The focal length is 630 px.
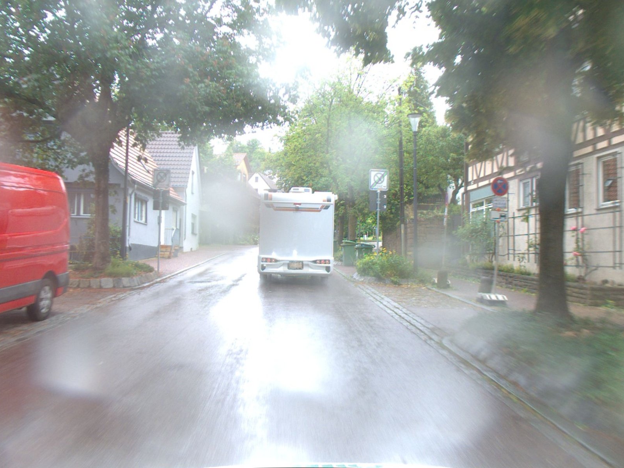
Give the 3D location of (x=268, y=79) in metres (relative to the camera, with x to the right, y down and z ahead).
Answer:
(-0.99, -3.38, 14.39)

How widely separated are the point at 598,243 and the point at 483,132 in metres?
5.92

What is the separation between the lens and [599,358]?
5866 mm

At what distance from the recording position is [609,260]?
1498 centimetres

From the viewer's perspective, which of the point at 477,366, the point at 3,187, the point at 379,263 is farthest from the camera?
the point at 379,263

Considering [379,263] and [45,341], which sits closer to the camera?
[45,341]

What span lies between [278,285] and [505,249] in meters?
7.61

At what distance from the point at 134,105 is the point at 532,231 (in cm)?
1168

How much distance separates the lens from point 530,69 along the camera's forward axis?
31.6 feet

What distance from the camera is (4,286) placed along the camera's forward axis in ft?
29.8

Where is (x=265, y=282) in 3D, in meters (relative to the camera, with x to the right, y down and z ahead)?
(-1.35, 1.35, 18.30)

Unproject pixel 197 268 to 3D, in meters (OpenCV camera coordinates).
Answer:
(-4.65, 1.33, 25.55)

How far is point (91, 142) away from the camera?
682 inches

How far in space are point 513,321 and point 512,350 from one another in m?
0.97

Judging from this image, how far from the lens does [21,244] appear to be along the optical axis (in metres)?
9.45

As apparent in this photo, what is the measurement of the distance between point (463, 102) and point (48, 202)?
7522 mm

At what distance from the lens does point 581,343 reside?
6.62m

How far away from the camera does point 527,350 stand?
6869mm

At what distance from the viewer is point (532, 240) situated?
18.5m

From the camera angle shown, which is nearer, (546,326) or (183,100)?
(546,326)

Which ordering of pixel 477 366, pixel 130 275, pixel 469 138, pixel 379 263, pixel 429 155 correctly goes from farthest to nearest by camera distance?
pixel 429 155 → pixel 379 263 → pixel 130 275 → pixel 469 138 → pixel 477 366

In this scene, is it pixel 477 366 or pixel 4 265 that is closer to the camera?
pixel 477 366

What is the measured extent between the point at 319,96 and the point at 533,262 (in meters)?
13.8
